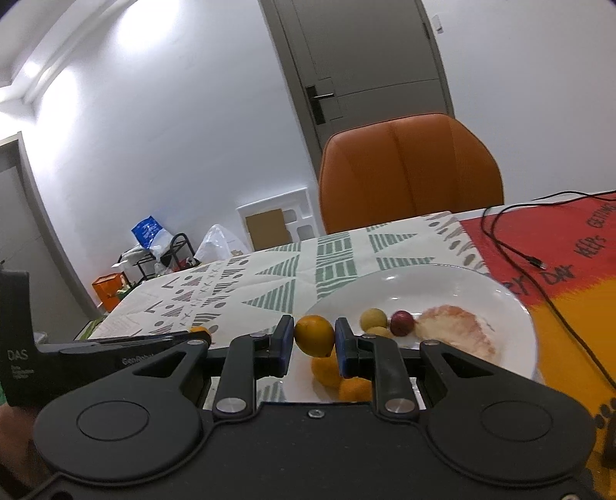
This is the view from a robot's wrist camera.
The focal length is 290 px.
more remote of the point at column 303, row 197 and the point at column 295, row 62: The point at column 303, row 197.
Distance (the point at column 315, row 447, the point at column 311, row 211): 1719mm.
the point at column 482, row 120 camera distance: 1091mm.
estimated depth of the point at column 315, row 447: 45mm.
